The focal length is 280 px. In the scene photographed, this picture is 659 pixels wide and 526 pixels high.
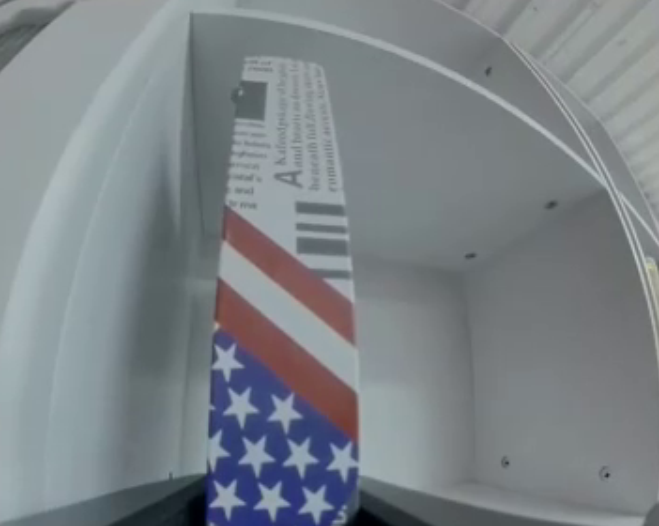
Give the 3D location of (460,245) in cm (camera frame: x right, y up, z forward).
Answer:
(16.6, 2.7, 36.6)

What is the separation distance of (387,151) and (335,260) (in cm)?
16.8

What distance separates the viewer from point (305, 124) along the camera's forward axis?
0.12 m

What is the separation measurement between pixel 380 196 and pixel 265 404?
0.802ft

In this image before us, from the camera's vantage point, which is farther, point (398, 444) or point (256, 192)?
point (398, 444)

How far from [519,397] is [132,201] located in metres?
0.41

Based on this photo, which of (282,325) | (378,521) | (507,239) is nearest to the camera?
(378,521)

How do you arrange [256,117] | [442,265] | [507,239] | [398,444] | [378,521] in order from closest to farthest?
1. [378,521]
2. [256,117]
3. [398,444]
4. [507,239]
5. [442,265]

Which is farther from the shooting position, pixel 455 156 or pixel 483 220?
pixel 483 220

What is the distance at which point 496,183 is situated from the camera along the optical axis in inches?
10.40

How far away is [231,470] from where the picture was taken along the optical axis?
0.06m

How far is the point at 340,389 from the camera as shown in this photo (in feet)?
0.27

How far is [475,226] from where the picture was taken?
0.33m

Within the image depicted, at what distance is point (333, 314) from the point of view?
9.1cm

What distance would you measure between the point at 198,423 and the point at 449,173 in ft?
1.09

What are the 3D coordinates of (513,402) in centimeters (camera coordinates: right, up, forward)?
(23.6, -15.6, 30.6)

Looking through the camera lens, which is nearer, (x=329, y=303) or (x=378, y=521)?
(x=378, y=521)

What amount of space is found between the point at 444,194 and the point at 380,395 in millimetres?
225

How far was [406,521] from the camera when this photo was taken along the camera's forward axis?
0.05 metres

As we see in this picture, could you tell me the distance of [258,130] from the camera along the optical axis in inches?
4.64

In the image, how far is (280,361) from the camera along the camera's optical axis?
0.268 ft

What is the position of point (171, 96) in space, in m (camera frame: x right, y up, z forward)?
(-0.077, 0.093, 0.133)

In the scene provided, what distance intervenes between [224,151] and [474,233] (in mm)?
285
